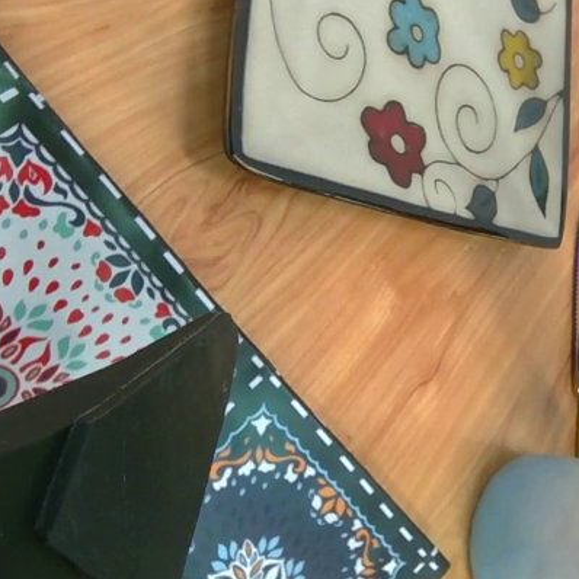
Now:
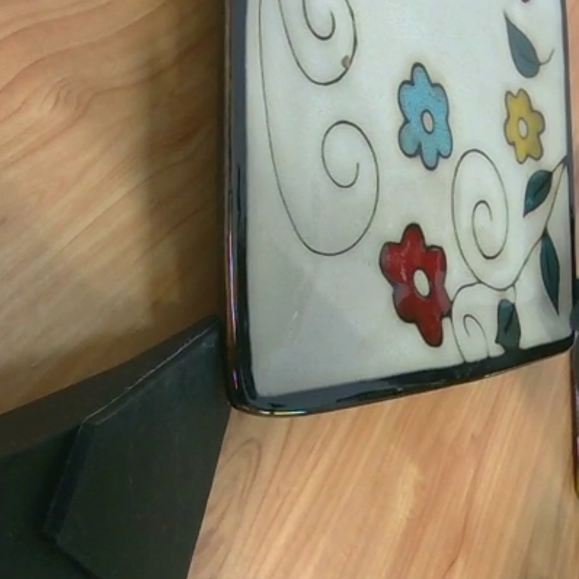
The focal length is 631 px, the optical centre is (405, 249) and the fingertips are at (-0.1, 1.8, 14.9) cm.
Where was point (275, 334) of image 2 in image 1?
[261, 124]
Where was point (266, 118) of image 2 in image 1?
out of view
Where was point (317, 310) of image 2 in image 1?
[304, 128]
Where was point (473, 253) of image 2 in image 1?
[454, 142]
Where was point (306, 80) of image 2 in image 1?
out of view
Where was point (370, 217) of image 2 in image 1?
[355, 85]
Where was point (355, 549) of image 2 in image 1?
[332, 325]
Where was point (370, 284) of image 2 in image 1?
[349, 128]
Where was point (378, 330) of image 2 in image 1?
[350, 157]
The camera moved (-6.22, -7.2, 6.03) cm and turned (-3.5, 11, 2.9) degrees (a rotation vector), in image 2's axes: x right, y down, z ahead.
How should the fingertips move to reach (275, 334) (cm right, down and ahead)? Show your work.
In image 1: (261, 124)
Lens distortion: small
Without the rotation = (261, 124) rotated by (3.5, -11, -2.9) degrees = (115, 85)
Parallax in y = 85 - 334 = -249 px
Pixels from centre = 85 - 249 = -164 px
Depth = (focal length * move down - pixels from centre * move ahead) / parallax = (631 * (-7.2) - (-164) * 6.03) / (-249) = (-4543.2 - (-988.92)) / (-249) = -3554.28 / (-249) = 14.3 cm
Right of the camera = (x - centre x) * depth / focal length = (275 - 405) * 14.3 / 631 = -2.9 cm
Down from the camera = (y - centre y) * depth / focal length = (334 - 249) * 14.3 / 631 = 1.9 cm
Offset = (right, down, depth) - fingertips = (-2.9, 1.9, 14.3) - (-0.1, 1.8, 14.9) = (-2.8, 0.1, -0.6) cm
Is that point where the fingertips would close? maybe
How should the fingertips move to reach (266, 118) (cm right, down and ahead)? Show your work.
In image 1: out of view, so can't triangulate
Depth ~ 14.6 cm
Right of the camera = (x - centre x) * depth / focal length = (266 - 405) * 14.6 / 631 = -3.2 cm
Down from the camera = (y - centre y) * depth / focal length = (118 - 249) * 14.6 / 631 = -3.0 cm
Offset = (right, down, depth) - fingertips = (-3.2, -3.0, 14.6) - (-0.1, 1.8, 14.9) = (-3.1, -4.8, -0.3) cm
Is that point where the fingertips would close? no
